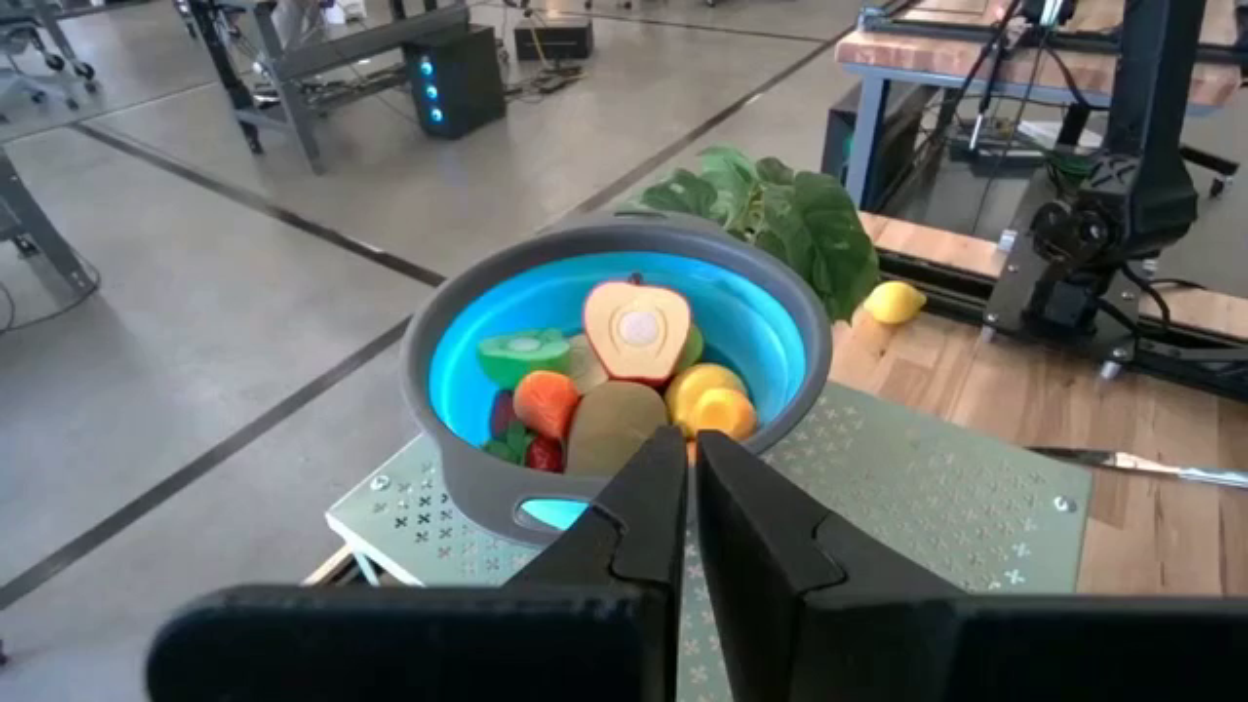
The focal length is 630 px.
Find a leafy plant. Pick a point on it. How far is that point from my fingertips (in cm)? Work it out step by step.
Where the fingertips would meet: at (686, 466), depth ≈ 11.0 cm
Leafy plant: at (782, 207), depth ≈ 42.0 cm
Ahead = object depth − fingertip depth = 42.0 − 11.0 = 31.0 cm
Right of the fingertips ≈ 9.3 cm
Down from the fingertips ≈ -11.8 cm
Distance = √(ahead² + right² + down²) = √(31.0² + 9.3² + (-11.8)²) = 34.4 cm
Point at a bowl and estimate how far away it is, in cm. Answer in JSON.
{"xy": [761, 318], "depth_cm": 33.8}
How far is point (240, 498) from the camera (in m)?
1.603
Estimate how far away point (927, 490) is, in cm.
31.3
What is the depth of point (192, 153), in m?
3.481
